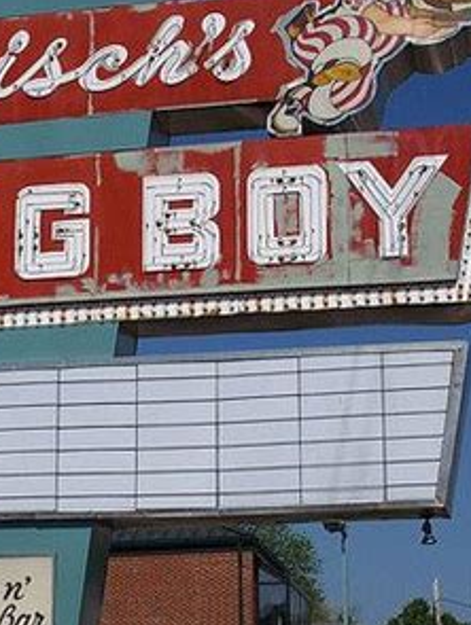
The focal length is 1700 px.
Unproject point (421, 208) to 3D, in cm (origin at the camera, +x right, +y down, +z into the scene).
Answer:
(147, -82, 1363)

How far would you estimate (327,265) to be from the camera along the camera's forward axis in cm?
1373

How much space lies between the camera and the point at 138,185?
14241mm

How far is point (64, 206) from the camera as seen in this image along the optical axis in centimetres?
1436

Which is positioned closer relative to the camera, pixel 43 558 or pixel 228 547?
pixel 43 558

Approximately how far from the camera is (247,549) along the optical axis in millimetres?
33464

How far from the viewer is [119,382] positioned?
1406 centimetres

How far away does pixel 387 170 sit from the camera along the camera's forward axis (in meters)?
13.8

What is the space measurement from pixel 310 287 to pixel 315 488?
1630mm

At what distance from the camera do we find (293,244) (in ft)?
45.3

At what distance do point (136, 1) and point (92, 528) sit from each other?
15.3 ft

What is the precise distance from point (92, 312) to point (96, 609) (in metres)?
2.50

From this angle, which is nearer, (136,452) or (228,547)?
(136,452)

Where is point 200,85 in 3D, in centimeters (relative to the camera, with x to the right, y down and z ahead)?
(-30, -193, 1458)

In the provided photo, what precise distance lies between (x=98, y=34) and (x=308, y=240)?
281 centimetres

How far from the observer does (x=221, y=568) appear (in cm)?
3339

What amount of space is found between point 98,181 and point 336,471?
10.5ft

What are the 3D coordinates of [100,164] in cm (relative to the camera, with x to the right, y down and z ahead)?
(-114, -125, 1435)

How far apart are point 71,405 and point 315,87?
3.33m

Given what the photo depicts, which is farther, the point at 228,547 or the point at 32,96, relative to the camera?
the point at 228,547

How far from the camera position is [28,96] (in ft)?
49.0
